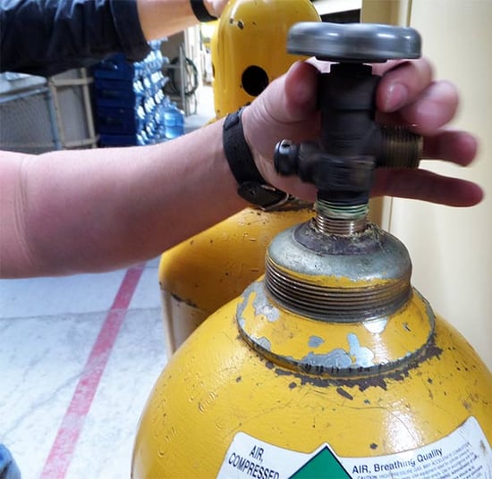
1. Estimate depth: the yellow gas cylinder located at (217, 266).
The camera is 100.8 centimetres from the yellow gas cylinder located at (217, 266).
